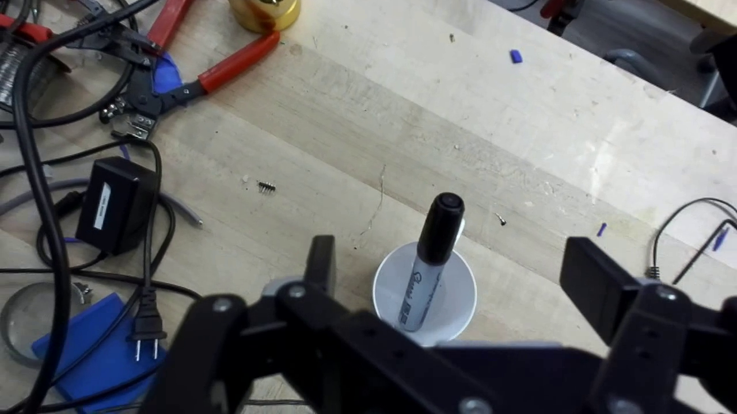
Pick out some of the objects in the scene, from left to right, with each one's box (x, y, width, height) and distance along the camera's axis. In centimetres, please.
- solder wire spool: [0, 36, 71, 78]; 35.0 cm
- small blue plastic piece: [32, 293, 134, 121]; 33.7 cm
- black power adapter: [75, 156, 84, 99]; 32.4 cm
- red handled pliers: [98, 0, 182, 139]; 37.3 cm
- black power plug: [127, 287, 40, 74]; 34.0 cm
- white cup: [373, 242, 104, 105]; 31.0 cm
- black capped marker: [398, 193, 67, 139]; 25.2 cm

